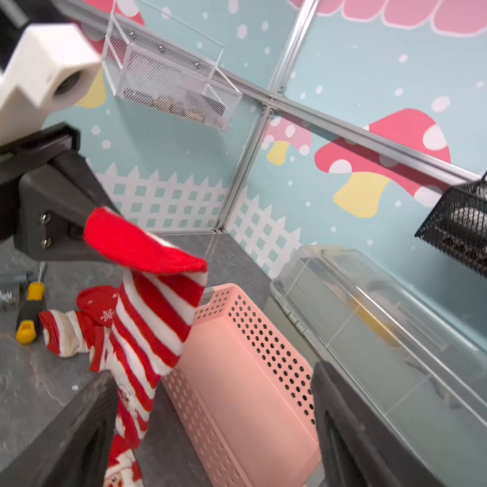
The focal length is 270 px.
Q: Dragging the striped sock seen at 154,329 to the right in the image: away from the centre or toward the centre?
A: Toward the centre
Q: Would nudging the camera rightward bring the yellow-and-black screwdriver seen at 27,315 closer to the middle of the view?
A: No
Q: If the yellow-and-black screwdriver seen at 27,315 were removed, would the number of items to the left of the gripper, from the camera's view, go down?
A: Yes
